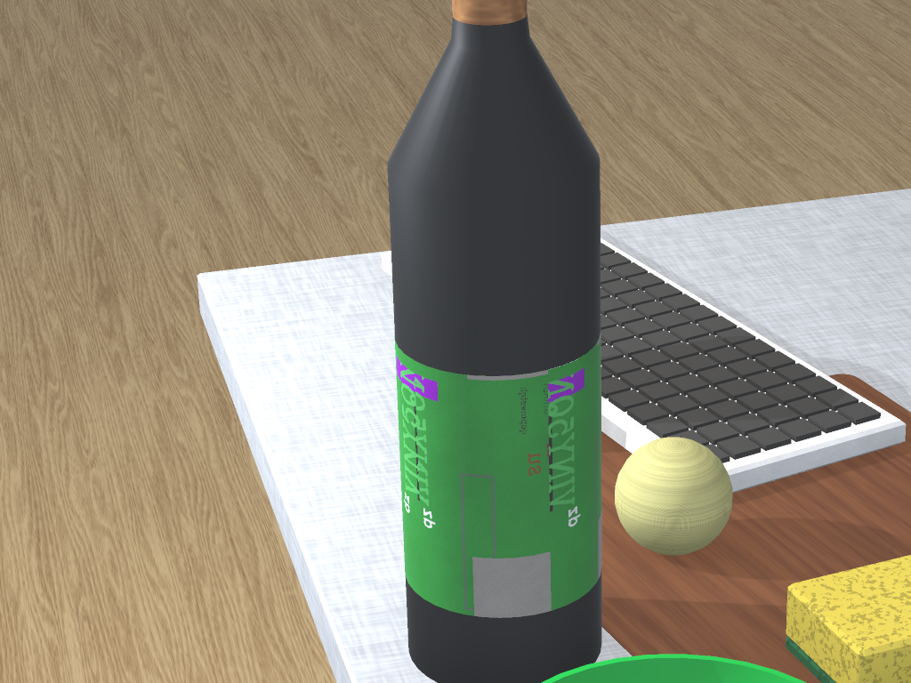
estimated depth of the ball at (673, 495)	4 feet.
the bottle at (498, 361) / pixel (124, 372) distance	8 feet.
larger camera distance pixel (399, 518) or pixel (68, 8)	Pixel (68, 8).
pixel (68, 8) to the ball at (673, 495) straight line	13 feet.
lens-to-bottle at (498, 361) distance	3 feet.
pixel (713, 76) depth estimate	14 feet.
camera-to-pixel (905, 10) distance	16 feet.
est. distance pixel (731, 434) to pixel (905, 10)	12 feet.
